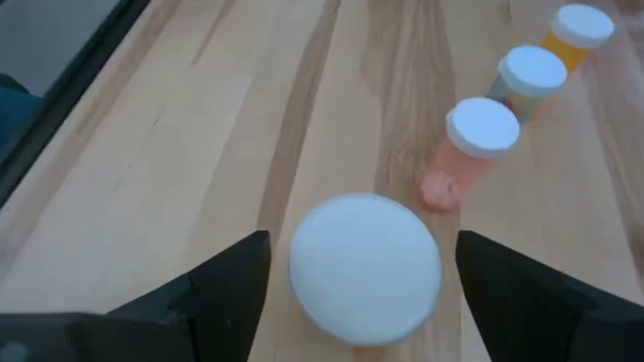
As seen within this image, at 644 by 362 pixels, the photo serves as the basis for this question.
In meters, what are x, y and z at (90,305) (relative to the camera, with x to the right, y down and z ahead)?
(-0.103, 0.055, 0.152)

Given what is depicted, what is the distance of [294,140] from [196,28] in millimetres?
123

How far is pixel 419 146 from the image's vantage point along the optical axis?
0.664 feet

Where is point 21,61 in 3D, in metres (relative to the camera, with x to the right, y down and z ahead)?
(-1.183, -0.473, 1.347)

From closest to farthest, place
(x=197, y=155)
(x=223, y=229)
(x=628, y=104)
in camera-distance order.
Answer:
(x=223, y=229) → (x=197, y=155) → (x=628, y=104)

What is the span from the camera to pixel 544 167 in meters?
0.198

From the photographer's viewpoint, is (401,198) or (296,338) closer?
(296,338)

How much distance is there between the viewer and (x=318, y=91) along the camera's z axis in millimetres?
221

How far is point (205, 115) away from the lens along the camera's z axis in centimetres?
20.8

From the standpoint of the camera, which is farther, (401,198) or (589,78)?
(589,78)

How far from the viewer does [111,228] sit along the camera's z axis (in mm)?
170

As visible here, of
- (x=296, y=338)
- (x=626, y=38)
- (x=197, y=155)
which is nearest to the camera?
(x=296, y=338)

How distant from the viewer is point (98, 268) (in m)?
0.160

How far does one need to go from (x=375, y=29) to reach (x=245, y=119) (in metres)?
0.123

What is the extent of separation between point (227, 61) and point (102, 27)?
96 millimetres

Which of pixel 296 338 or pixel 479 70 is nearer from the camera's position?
pixel 296 338

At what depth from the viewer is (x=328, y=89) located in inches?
8.74

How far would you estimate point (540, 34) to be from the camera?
0.850 ft

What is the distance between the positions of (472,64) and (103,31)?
0.849ft

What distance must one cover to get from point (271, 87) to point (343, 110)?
1.93 inches

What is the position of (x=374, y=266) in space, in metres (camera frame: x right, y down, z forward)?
(0.015, 0.025, 0.099)

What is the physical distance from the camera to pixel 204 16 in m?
0.255

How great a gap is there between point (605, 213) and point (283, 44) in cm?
22.1
